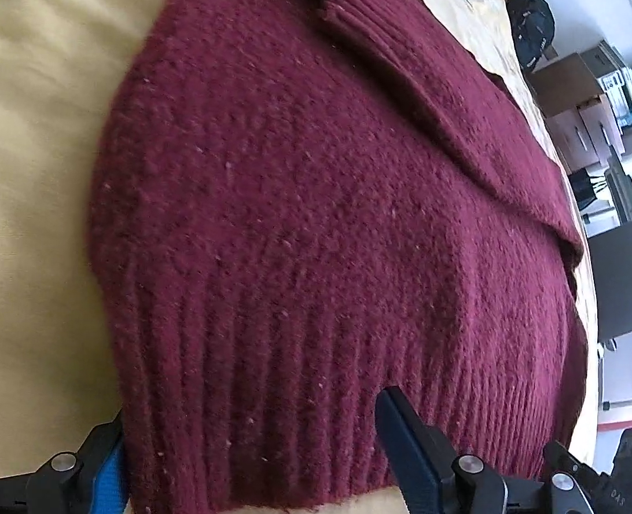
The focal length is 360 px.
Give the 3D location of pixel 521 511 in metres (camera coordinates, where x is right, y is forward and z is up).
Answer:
(0.052, 0.057, -0.056)

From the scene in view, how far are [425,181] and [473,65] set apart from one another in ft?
0.688

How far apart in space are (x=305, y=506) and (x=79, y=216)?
12.9cm

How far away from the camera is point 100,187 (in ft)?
0.297

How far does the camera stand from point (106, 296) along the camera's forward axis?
3.38 inches

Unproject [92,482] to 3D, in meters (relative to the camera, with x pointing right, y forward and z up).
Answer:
(-0.047, 0.054, -0.049)

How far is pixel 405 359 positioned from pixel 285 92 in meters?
0.126

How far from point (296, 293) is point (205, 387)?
0.044 m

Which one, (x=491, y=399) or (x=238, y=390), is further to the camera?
(x=491, y=399)

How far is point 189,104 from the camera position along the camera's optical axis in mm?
105

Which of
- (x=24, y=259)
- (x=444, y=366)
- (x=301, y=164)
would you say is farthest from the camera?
(x=444, y=366)

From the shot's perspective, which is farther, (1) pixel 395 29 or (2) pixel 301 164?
(1) pixel 395 29

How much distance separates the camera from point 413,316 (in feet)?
0.524

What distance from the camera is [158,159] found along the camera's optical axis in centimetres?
9.5

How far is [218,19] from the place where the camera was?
0.393 feet

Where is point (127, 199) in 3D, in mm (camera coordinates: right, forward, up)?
(-52, 89, 17)

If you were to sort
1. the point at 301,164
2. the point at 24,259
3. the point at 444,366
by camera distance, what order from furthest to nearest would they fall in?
the point at 444,366 > the point at 301,164 > the point at 24,259

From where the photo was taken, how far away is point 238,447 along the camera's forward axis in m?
0.101

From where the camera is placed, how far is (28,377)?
0.238 feet

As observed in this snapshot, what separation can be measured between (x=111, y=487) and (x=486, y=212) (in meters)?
0.263

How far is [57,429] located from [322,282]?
10.3 cm

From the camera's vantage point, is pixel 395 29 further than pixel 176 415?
Yes

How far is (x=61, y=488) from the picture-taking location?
0.048 m
